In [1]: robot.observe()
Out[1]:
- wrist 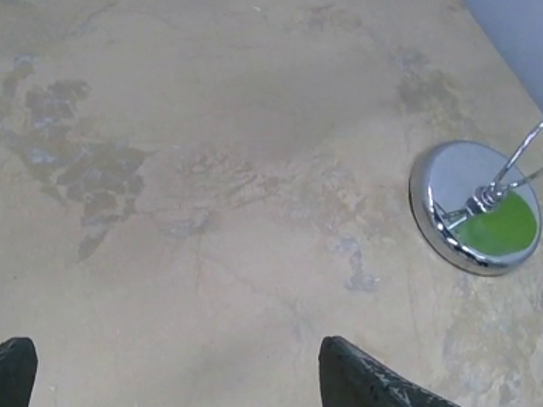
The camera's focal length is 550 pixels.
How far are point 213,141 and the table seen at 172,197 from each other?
About 2.9 in
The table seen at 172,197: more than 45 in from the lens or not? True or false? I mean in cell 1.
False
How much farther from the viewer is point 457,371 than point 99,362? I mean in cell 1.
About 4.4 in
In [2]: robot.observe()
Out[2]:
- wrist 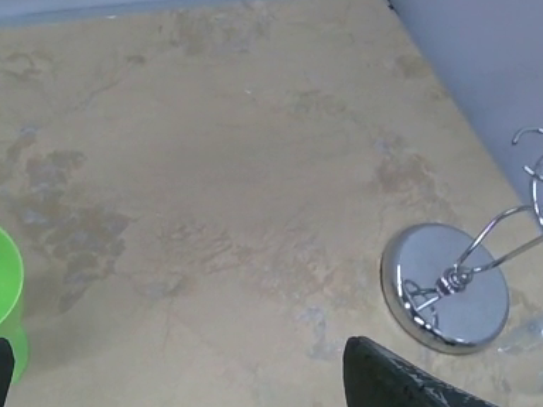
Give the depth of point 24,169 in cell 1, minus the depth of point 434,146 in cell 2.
-11.4 in
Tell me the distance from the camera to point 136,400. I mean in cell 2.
About 17.5 in
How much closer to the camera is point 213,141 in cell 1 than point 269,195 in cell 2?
3.2 in
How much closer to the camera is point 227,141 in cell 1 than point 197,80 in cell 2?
4.9 in
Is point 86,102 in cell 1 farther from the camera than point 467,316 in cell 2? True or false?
False
